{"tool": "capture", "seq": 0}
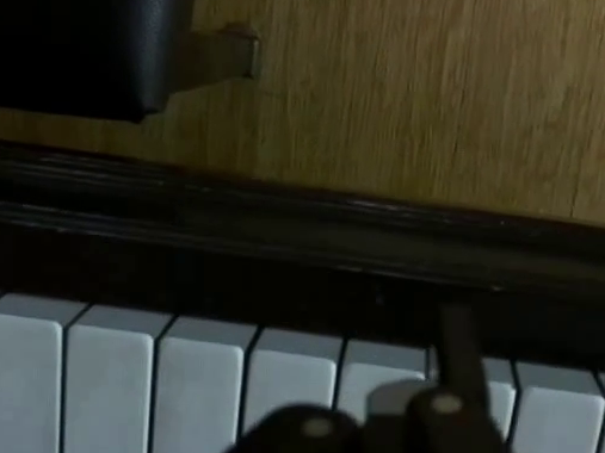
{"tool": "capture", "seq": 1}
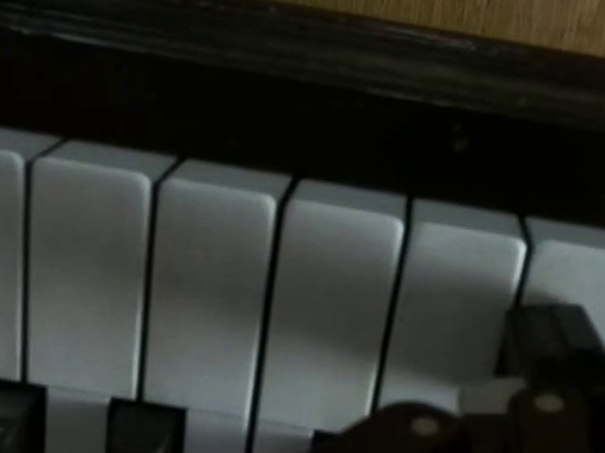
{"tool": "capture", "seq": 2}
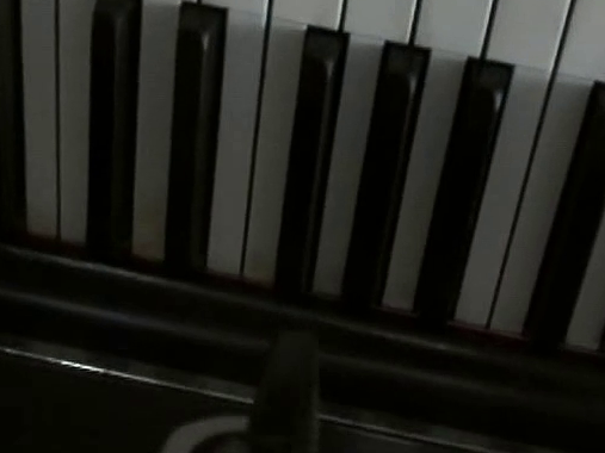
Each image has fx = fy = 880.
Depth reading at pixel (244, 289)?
320 millimeters
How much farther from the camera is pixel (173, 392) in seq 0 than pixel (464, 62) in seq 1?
33 millimeters
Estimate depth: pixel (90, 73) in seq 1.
178 millimeters
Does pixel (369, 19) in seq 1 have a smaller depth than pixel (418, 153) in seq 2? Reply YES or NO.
YES
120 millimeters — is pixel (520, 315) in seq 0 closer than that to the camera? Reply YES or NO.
NO
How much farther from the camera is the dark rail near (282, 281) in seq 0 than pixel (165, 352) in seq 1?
64 millimeters
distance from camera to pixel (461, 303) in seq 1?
165 millimeters
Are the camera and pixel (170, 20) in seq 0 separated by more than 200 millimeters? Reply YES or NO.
YES
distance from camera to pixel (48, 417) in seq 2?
301 millimeters
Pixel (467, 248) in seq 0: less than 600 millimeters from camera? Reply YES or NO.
YES
